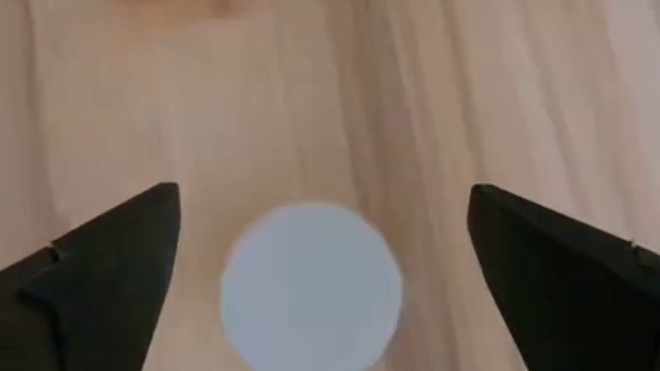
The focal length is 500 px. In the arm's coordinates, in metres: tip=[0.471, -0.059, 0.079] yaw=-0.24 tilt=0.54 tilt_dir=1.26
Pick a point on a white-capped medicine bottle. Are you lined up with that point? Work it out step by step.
White-capped medicine bottle: at (310, 292)
Going straight down, the gripper lands at: (324, 203)
Gap right in the picture ~ -0.003 m
Gap up in the picture ~ -0.021 m
Picture right, in the arm's axes = (cos(yaw), sin(yaw)) = (cos(-0.24), sin(-0.24)) = (0.971, -0.238)
Picture up, in the arm's axes = (-sin(yaw), cos(yaw)) = (0.238, 0.971)
Move = gap right * picture right + gap up * picture up = -0.003 * (0.971, -0.238) + (-0.021) * (0.238, 0.971) = (-0.008, -0.020) m
Target = tip + move = (0.471, -0.059) + (-0.008, -0.020) = (0.463, -0.079) m
Distance to move = sqrt((-0.008)**2 + (-0.020)**2) = 0.022 m
Lined up (within 0.02 m)? 0.022 >= 0.02, so no
